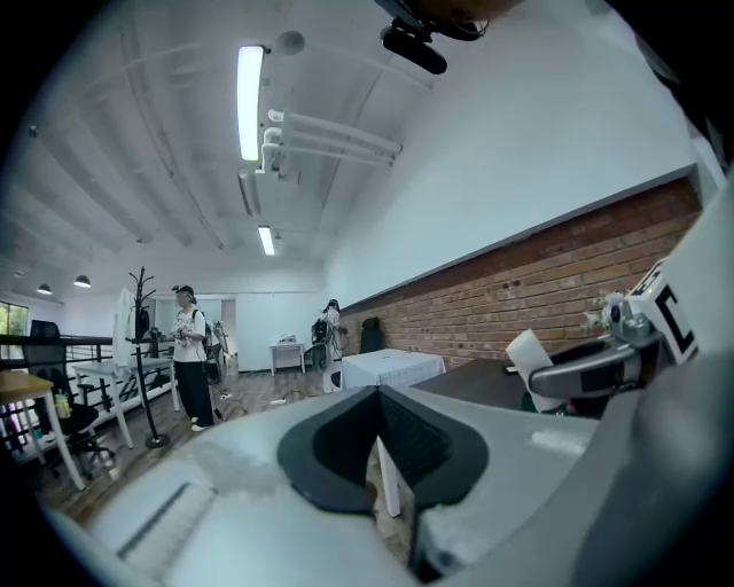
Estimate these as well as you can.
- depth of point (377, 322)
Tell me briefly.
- The camera is separated from point (377, 322) by 2.15 meters.
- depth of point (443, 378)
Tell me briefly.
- The camera is separated from point (443, 378) by 0.77 meters.
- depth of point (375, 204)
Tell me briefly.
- The camera is separated from point (375, 204) by 1.95 meters.
